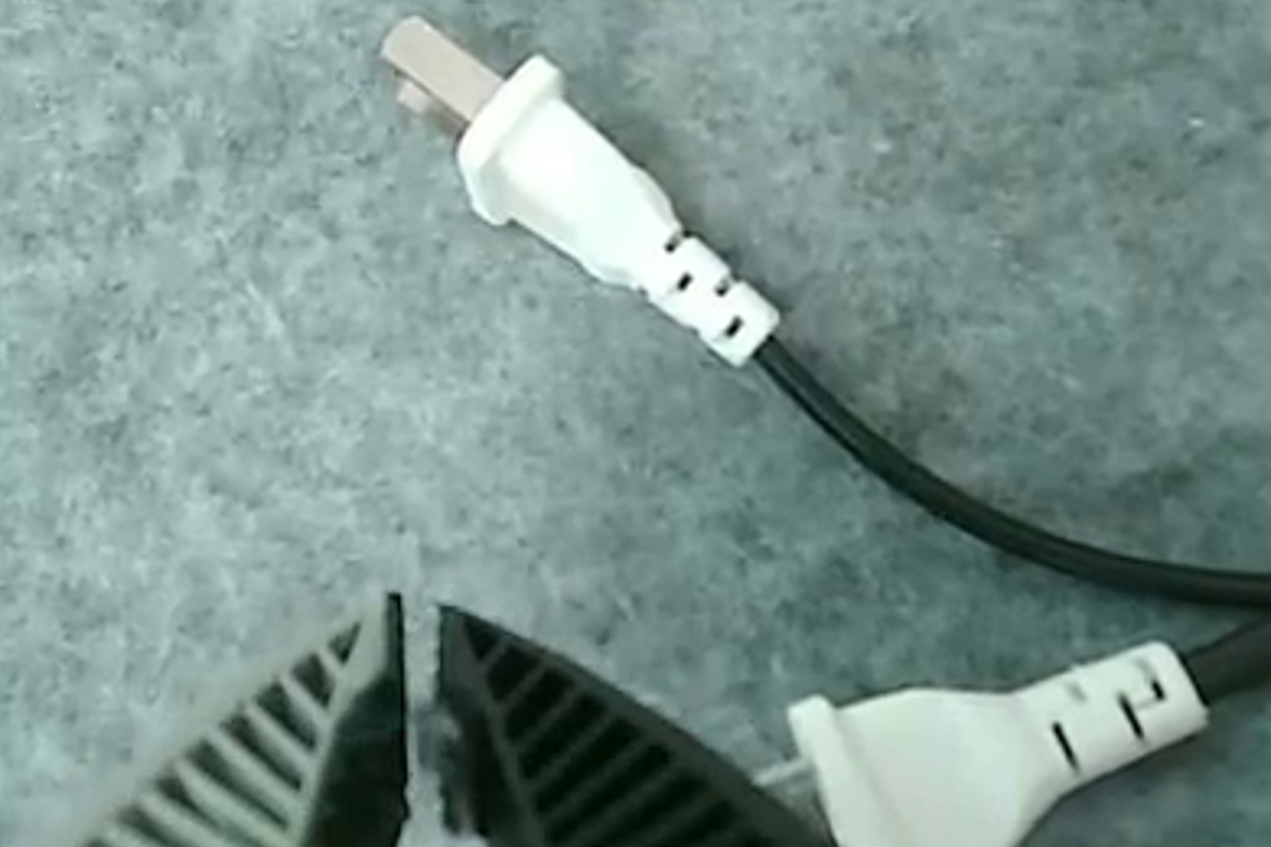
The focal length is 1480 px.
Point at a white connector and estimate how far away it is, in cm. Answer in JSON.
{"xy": [539, 164], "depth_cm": 14.0}
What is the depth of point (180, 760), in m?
0.100
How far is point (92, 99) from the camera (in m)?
0.161
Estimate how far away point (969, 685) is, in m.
0.140
